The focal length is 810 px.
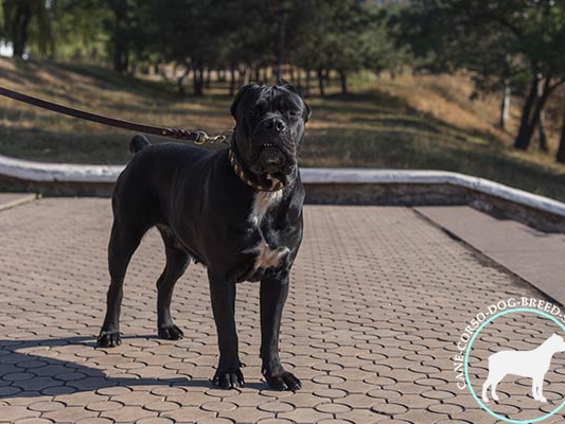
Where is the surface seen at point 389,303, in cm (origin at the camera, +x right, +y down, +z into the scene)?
(89, 76, 676)

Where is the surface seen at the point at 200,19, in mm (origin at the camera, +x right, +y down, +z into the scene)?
(-4260, -10040, 42362)

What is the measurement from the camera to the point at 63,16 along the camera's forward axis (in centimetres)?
5334

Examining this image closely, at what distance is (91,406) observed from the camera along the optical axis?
4.17 meters

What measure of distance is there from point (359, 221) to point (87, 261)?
475 centimetres

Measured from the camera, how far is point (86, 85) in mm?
37433

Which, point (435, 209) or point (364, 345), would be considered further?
point (435, 209)

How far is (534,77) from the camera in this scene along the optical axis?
30638 mm

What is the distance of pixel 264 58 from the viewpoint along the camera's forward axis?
4390 cm

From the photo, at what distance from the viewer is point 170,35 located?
140 feet

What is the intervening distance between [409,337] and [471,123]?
41.1m

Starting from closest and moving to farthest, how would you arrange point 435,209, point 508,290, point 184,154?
1. point 184,154
2. point 508,290
3. point 435,209

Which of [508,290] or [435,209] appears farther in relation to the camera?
[435,209]

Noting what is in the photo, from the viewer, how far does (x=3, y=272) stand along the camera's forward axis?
7822mm

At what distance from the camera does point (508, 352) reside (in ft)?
15.2

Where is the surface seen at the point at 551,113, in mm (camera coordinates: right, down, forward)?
(17932, -6531, 54327)

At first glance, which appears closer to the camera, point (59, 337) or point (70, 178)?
point (59, 337)

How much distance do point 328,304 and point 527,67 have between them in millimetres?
26745

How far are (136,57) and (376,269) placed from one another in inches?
2116

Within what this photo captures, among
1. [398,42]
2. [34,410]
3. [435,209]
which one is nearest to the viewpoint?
[34,410]

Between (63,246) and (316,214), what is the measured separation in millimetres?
4509

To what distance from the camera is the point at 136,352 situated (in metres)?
5.19

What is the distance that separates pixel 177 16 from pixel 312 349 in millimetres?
39184
